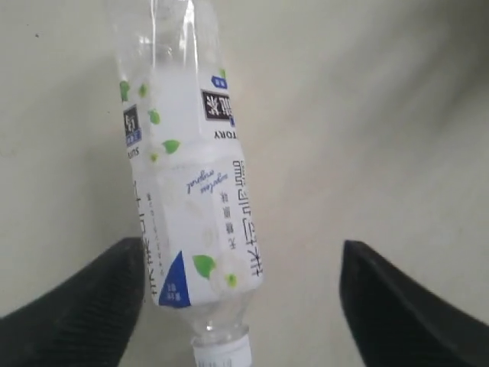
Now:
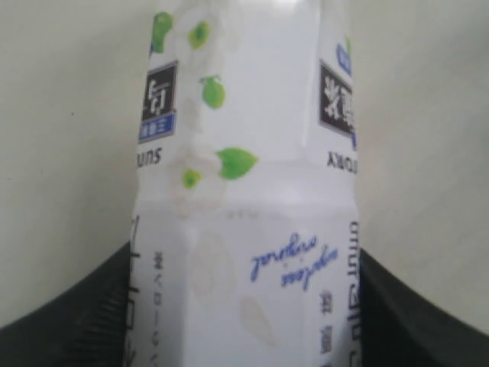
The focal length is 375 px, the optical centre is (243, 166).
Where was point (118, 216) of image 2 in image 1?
hidden
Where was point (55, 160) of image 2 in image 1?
[97, 140]
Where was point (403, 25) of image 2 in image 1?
[306, 51]
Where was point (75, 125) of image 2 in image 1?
[108, 118]
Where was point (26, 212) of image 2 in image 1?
[82, 172]
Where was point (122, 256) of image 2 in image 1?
on the gripper
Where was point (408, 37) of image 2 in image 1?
[309, 58]
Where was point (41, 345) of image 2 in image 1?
on the gripper
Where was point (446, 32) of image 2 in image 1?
[331, 55]
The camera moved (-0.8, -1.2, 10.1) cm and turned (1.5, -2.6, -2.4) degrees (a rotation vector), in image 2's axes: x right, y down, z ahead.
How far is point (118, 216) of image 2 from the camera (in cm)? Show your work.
Same point in image 1: hidden, so can't triangulate
Depth ≈ 15.1 cm
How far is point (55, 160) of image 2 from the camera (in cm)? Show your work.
Same point in image 1: (97, 140)
Lens distortion: small
With the camera's turn undone = (97, 140) rotated by (-1.5, 2.6, 2.4) degrees = (117, 145)
Parallax in x = 117 − 55 = 62 px
Pixels from centre = 117 − 243 = -126 px
Depth = (focal length × move right − pixels from centre × move ahead) / parallax = (375 × (-0.8) − (-126) × 10.1) / 62 = (-300 − (-1272.6)) / 62 = 972.6 / 62 = 15.7 cm
